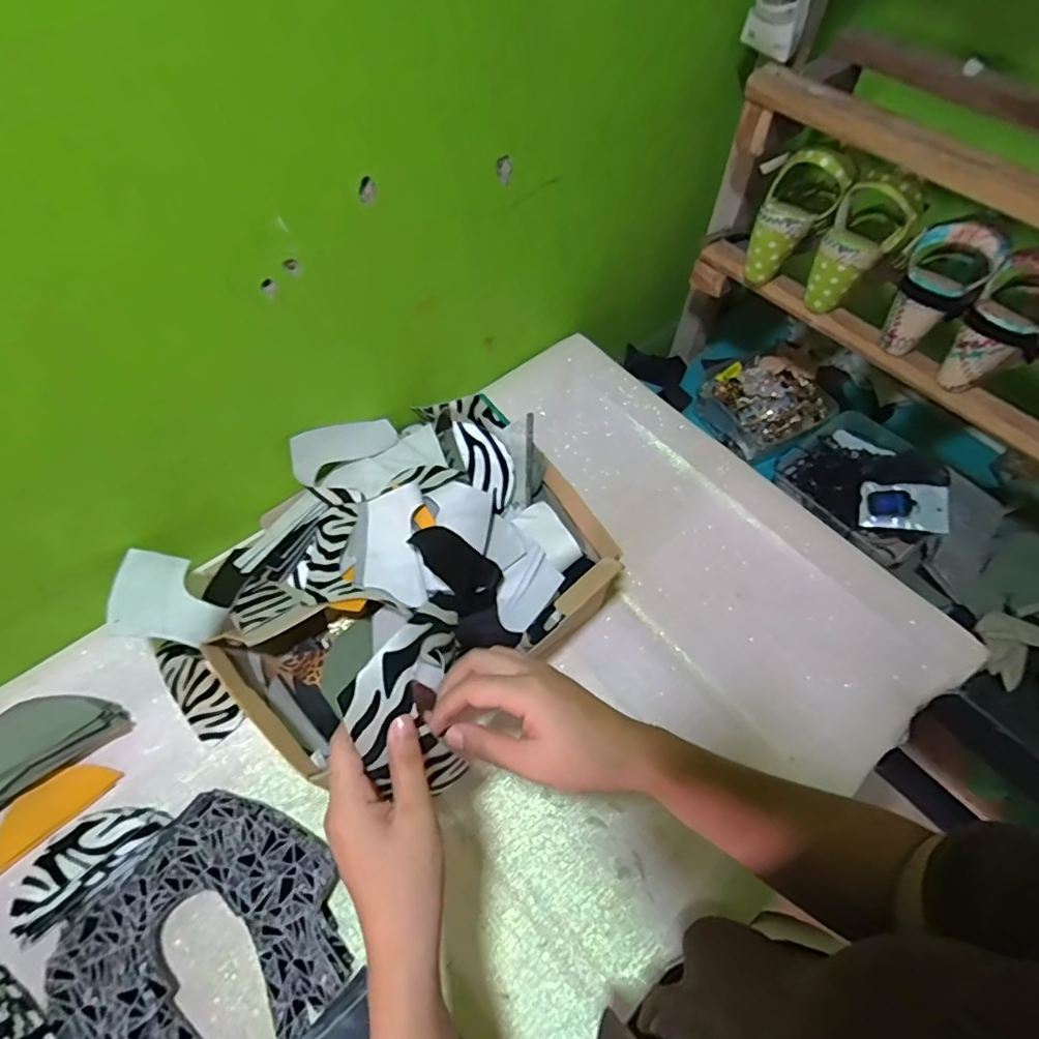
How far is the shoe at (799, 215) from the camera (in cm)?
68.3
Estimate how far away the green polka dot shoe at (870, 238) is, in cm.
65.6
